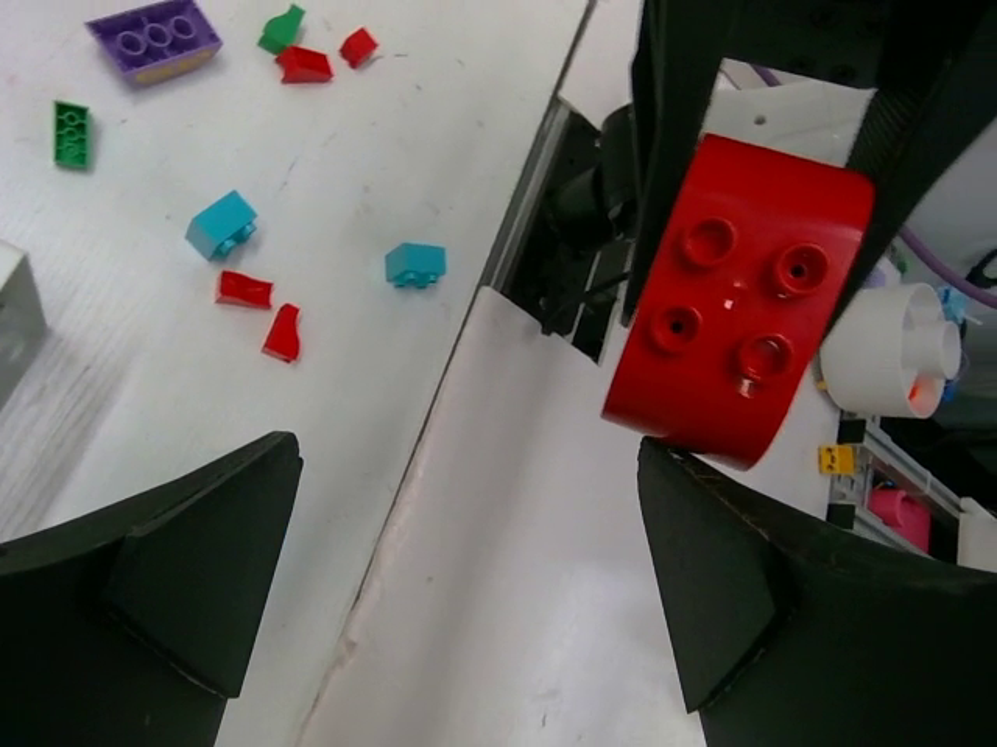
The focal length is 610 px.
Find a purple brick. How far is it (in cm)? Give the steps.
Position in the image: (158, 42)
Opposite edges: (110, 55), (210, 28)
Apparent size = sqrt((210 - 110)**2 + (55 - 28)**2) = 104 px
Physical size ~ 6.0 cm
Depth = focal length * physical size / apparent size = 610 * 6.0 / 104 = 35.2 cm
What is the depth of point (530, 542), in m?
0.47
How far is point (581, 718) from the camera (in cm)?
47.5
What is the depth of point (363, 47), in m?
0.43
